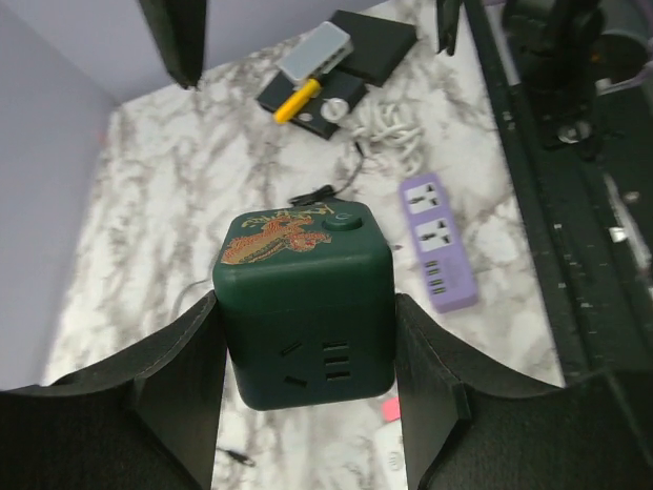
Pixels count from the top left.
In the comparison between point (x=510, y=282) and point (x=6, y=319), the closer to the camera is point (x=510, y=282).
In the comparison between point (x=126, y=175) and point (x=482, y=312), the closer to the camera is point (x=482, y=312).
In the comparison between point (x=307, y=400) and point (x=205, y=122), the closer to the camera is point (x=307, y=400).
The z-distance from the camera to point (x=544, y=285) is 42.0cm.
